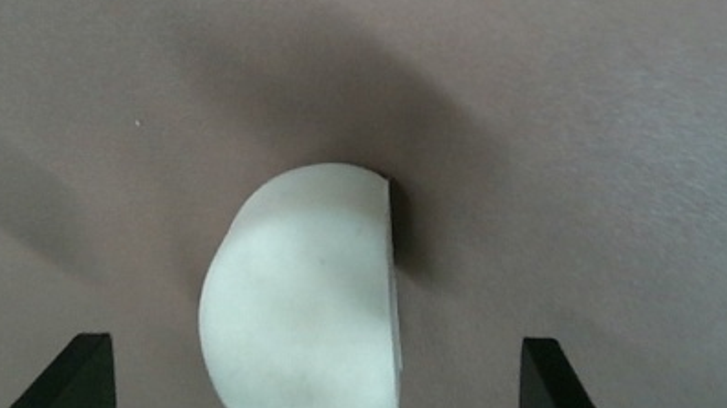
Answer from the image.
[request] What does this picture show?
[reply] A smooth white object with a rounded left side and a straight right edge sits on a plain brownish-grey surface, with two dark gripper tips at the bottom of the frame.
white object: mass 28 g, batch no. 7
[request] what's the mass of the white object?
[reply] 28 g
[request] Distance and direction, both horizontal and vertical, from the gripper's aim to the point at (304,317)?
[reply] It needs 0.1 centimetres left and 2.1 centimetres up.
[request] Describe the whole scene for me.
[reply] A wrist or gripper camera looks at a plain brownish-grey surface with a pale, rounded object on it that has one flat side and runs off the bottom of the frame. Dark gripper tips show at the lower left and lower right, and soft shadows fall across the surface. The right side of the surface has a slight sheen.
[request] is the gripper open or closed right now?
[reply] It's open, with the two tips well apart.
